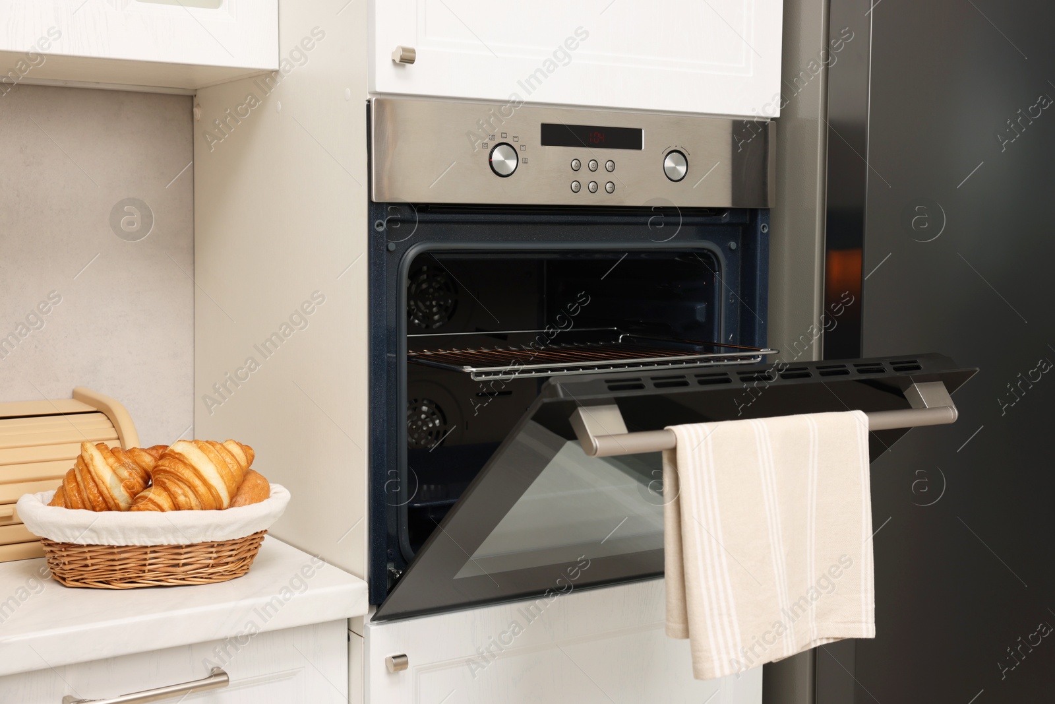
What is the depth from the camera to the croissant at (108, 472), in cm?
114.5
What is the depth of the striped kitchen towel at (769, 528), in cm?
106.4
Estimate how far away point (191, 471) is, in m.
1.138
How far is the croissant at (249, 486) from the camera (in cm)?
117.6
